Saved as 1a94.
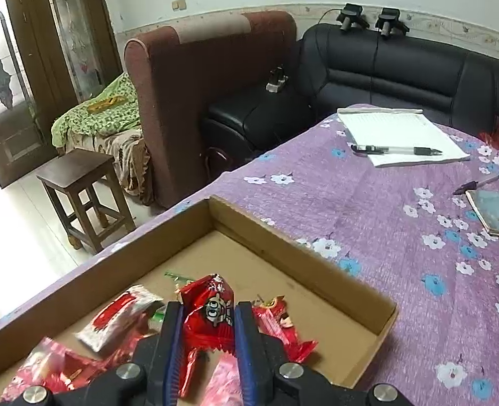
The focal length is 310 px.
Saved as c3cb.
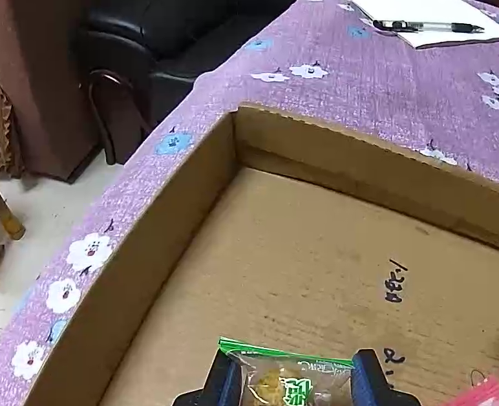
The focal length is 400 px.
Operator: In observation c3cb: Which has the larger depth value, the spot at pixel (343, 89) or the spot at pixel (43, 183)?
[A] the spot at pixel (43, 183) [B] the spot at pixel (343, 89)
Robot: A
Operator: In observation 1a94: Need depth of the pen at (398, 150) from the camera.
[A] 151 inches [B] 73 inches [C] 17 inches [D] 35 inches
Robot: C
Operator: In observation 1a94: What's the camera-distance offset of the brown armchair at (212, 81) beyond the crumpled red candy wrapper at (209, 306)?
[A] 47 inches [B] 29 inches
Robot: A
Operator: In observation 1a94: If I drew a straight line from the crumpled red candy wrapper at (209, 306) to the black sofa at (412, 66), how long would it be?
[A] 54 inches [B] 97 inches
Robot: A
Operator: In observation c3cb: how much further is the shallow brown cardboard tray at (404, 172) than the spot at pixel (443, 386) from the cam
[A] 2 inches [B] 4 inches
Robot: A
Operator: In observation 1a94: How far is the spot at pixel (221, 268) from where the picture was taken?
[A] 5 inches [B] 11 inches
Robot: B
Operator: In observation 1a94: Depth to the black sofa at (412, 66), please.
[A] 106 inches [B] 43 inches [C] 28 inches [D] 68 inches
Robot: B
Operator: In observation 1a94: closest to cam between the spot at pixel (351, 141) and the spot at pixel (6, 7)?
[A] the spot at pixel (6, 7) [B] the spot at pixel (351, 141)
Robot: B
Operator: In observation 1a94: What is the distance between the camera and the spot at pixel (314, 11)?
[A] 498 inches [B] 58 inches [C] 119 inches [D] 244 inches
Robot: B
